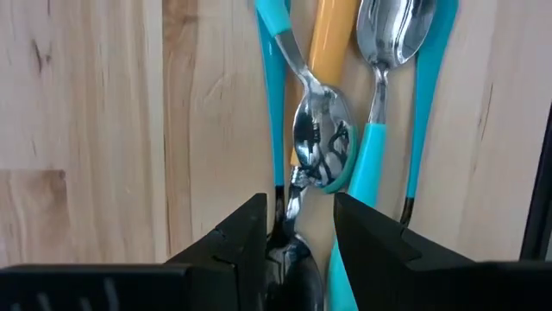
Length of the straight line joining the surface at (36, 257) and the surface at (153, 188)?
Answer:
Roughly 6.6 cm.
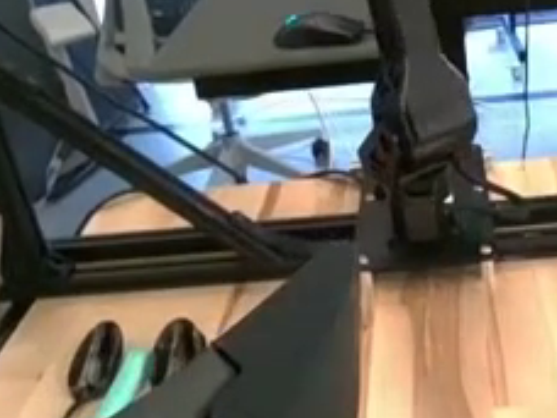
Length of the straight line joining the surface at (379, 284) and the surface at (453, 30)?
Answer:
Roughly 45.6 cm.
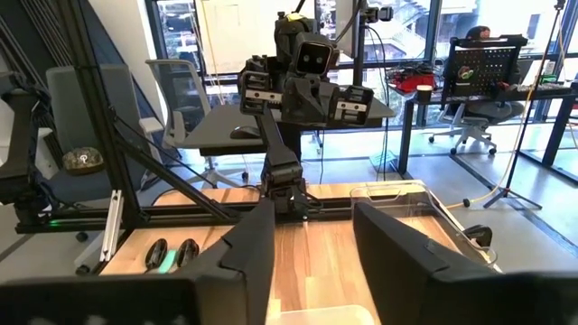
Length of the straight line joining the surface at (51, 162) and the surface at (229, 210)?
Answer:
Roughly 184.7 cm.
